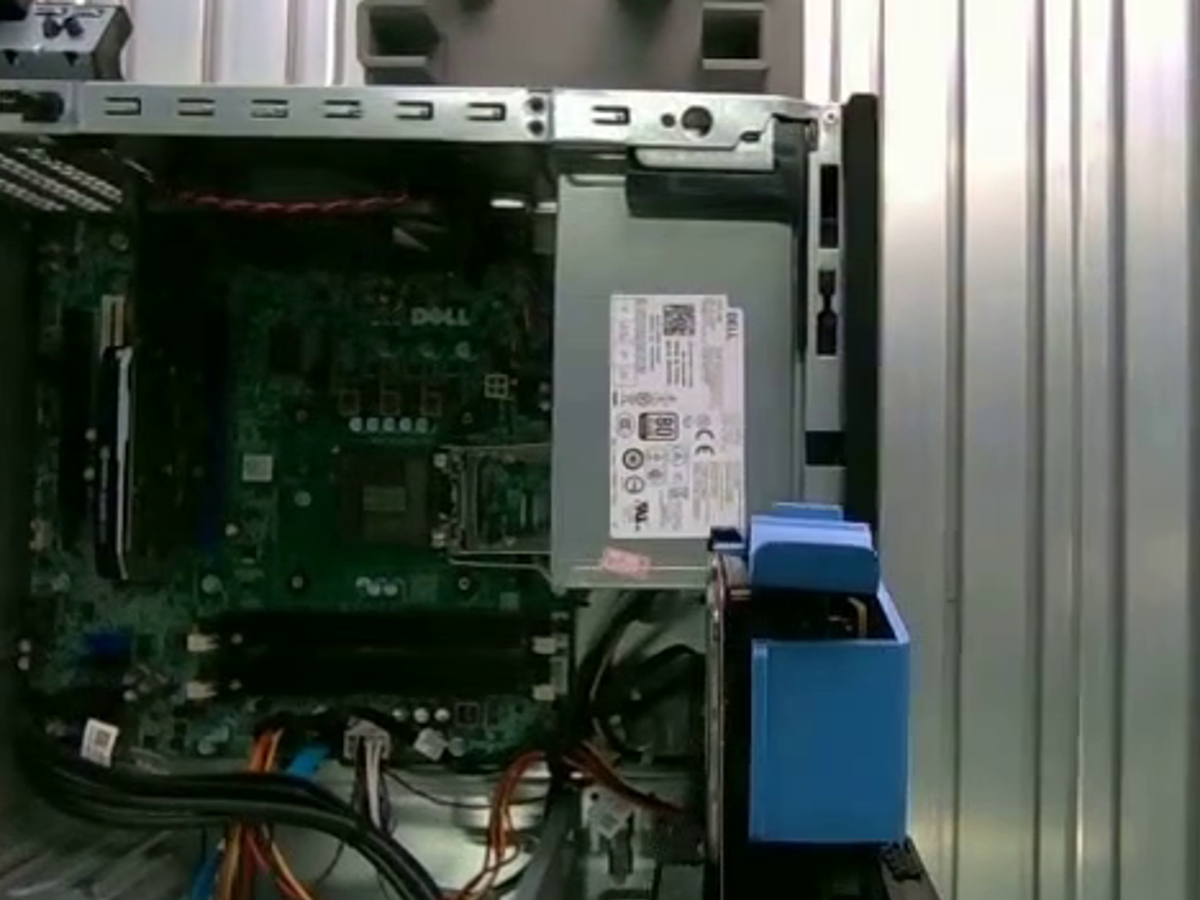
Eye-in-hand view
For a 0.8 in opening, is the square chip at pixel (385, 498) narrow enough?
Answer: Nope.
